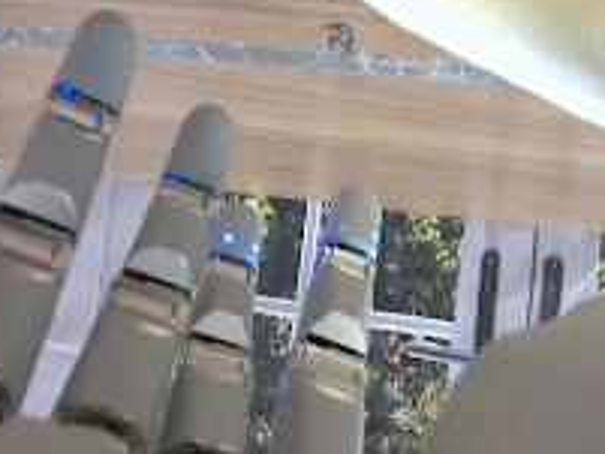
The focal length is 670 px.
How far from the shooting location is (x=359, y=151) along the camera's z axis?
380 millimetres

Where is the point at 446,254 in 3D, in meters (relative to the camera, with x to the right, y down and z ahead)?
(0.108, 0.021, 0.502)

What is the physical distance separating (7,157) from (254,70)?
0.994 feet

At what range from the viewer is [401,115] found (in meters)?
0.315

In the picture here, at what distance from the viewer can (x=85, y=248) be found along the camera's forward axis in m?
0.530

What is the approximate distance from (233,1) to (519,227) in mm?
333

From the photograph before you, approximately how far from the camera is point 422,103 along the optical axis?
0.301 m

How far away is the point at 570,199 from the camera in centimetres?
41.9

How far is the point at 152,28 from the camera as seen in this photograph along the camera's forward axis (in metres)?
0.262

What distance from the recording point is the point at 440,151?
1.181ft

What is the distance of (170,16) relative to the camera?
0.819 feet

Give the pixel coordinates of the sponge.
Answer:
(579, 16)

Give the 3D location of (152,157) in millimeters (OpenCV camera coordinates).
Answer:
(-101, -41, 455)
